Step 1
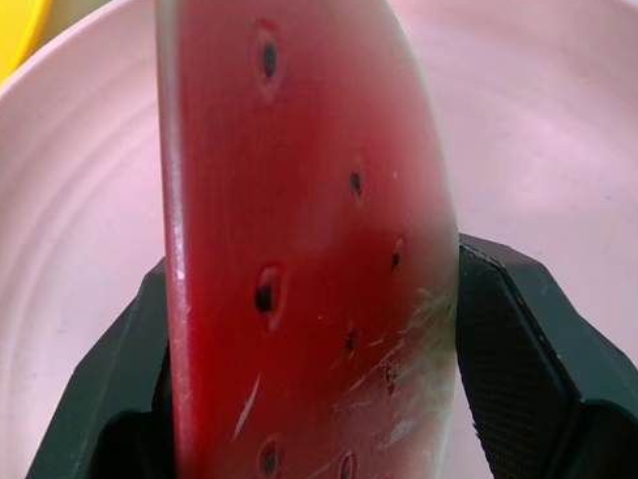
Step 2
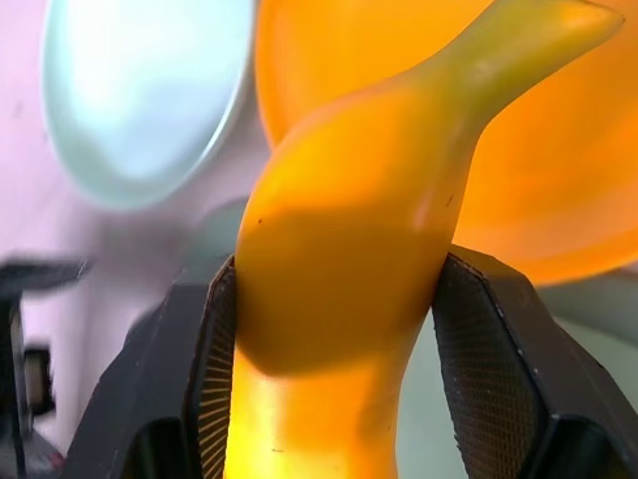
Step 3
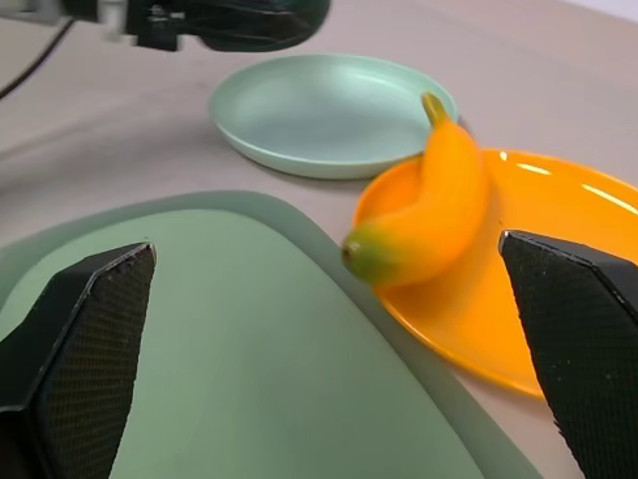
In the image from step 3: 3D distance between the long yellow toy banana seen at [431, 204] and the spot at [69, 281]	21.8 cm
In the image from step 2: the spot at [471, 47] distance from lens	8.6 cm
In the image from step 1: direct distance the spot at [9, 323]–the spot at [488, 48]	13.5 cm
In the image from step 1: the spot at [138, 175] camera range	12.9 cm
